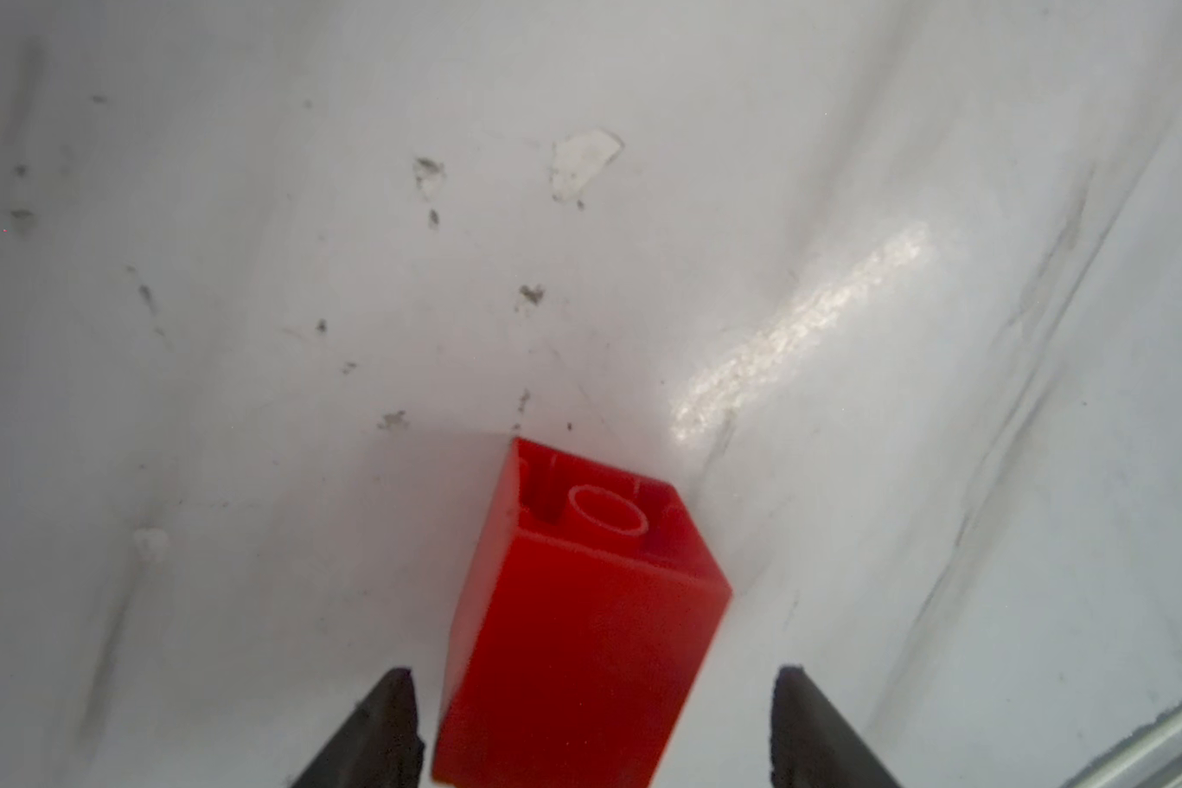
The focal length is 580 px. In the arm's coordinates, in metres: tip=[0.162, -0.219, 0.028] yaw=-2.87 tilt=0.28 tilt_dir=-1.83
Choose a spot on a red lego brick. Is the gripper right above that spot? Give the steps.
Red lego brick: pixel (597, 594)
Spot straight below the gripper: (598, 704)
Gap right in the image ≈ -0.002 m
Gap up in the image ≈ 0.030 m
Image right, in the arm's axes = (cos(yaw), sin(yaw)) = (cos(-2.87), sin(-2.87)) = (-0.963, -0.268)
Image up, in the arm's axes = (-sin(yaw), cos(yaw)) = (0.268, -0.963)
Move = gap right × image right + gap up × image up = -0.002 × (-0.963, -0.268) + 0.030 × (0.268, -0.963) = (0.010, -0.028) m
New position = tip + move = (0.162, -0.219) + (0.010, -0.028) = (0.172, -0.247) m
Length of the move = √(0.010² + (-0.028)²) = 0.030 m
Lined up (within 0.02 m)? 0.030 ≥ 0.02, so no
